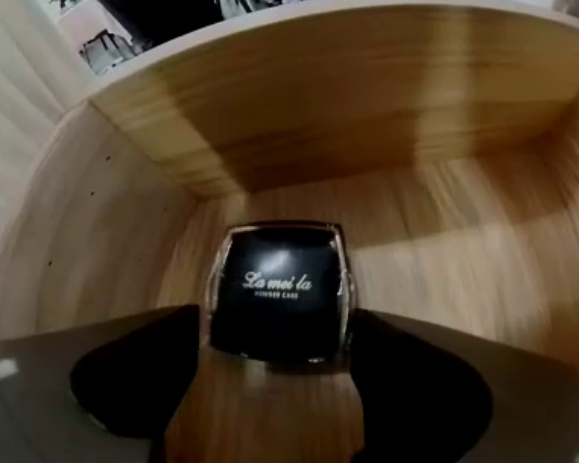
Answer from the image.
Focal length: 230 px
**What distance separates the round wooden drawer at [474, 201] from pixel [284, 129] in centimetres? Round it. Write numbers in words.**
Eleven centimetres

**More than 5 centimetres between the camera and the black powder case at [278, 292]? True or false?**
True

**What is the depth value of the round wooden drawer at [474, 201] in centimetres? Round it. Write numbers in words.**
Eleven centimetres

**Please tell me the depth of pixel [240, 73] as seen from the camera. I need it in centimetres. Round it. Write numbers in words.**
Seven centimetres

